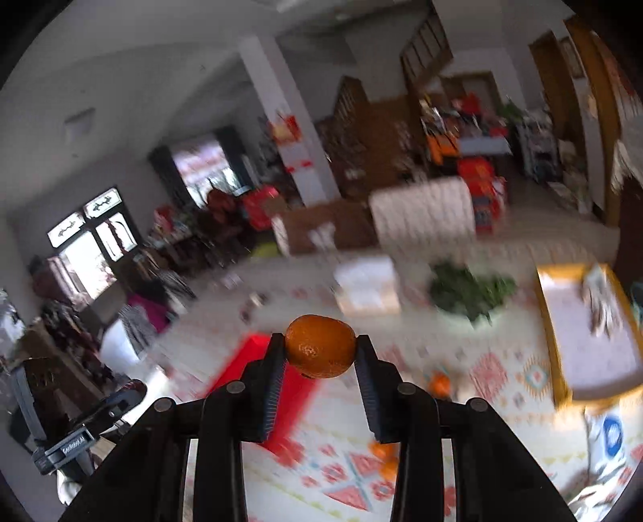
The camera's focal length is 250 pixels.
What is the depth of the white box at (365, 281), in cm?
57.5
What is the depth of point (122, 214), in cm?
394.4
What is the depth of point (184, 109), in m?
3.030
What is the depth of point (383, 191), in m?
0.918
